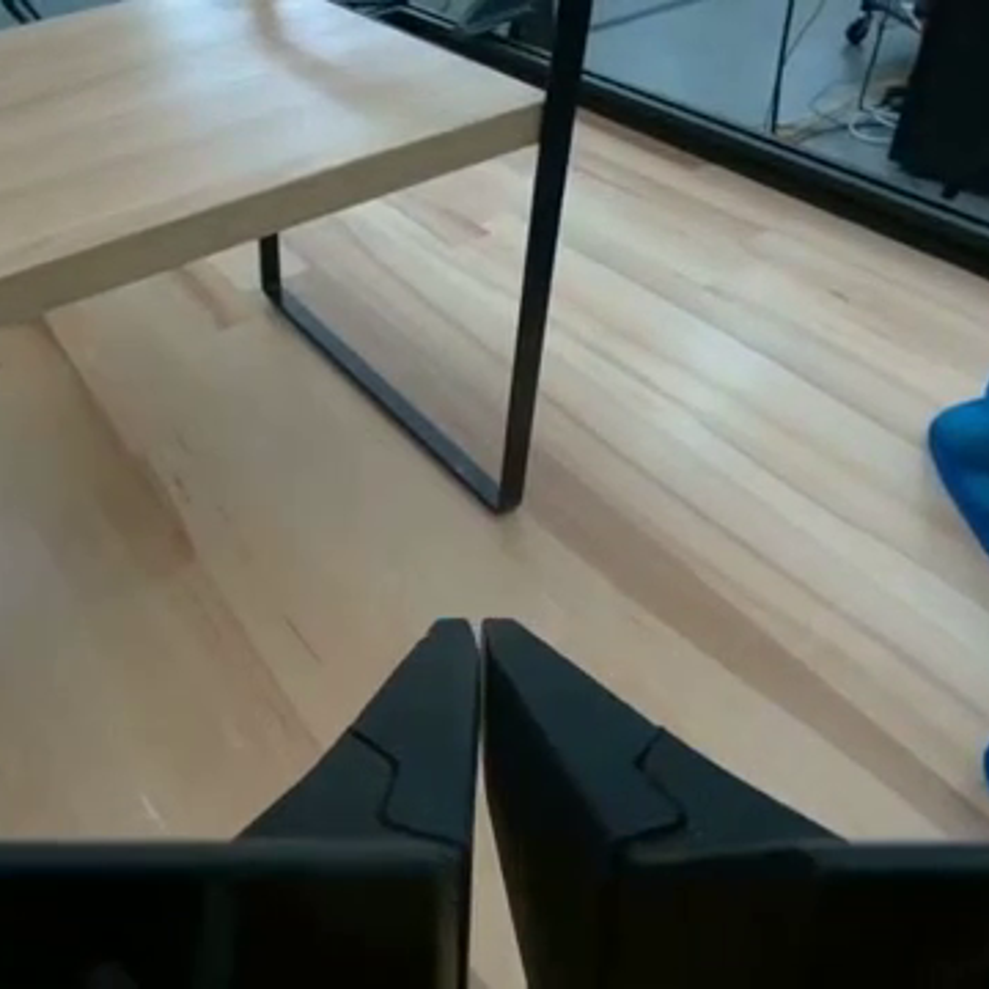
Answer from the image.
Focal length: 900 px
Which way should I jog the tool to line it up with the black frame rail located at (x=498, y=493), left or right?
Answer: Right
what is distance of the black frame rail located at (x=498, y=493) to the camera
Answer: 33.7 centimeters
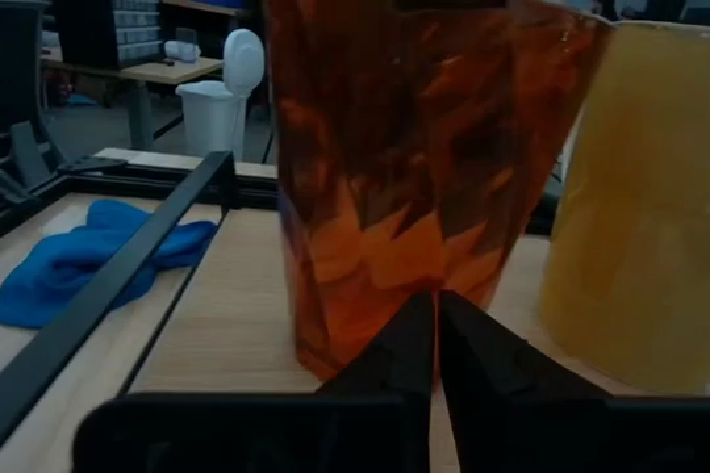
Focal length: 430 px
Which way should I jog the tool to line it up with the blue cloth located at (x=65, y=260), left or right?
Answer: Left
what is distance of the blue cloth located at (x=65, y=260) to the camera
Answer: 35.9 centimeters
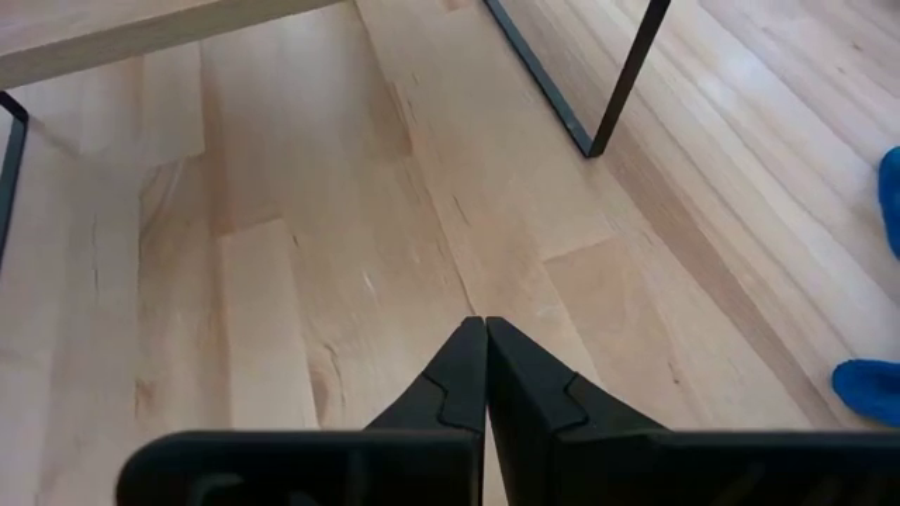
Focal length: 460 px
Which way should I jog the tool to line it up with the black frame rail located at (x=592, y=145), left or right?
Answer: Right
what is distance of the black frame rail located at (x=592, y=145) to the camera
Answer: 28.9 centimeters
